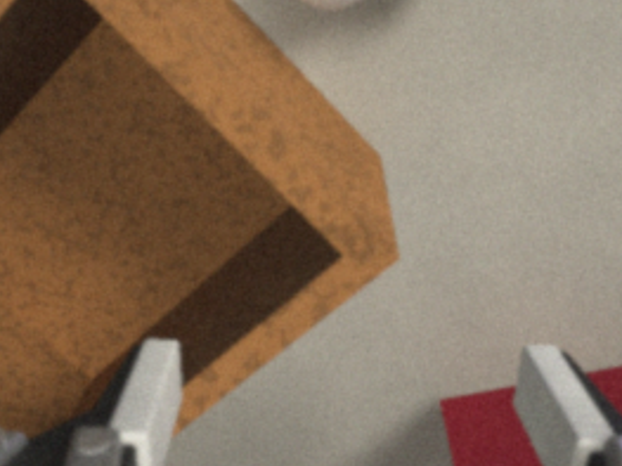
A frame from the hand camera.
distance from camera to the bin near (55, 209)? [inches]
Answer:
6.9in
How much further from the lens than point (429, 65) is point (57, 315)? [inches]
Answer:
1.3in
Depth-wise, point (355, 434) or point (516, 3): which comes first?
Answer:
point (516, 3)
I want to know how far point (322, 62) is from the camera. [inches]
Answer:
6.3in
So how far away from us is point (157, 183) in this picture? [inches]
Answer:
6.7in
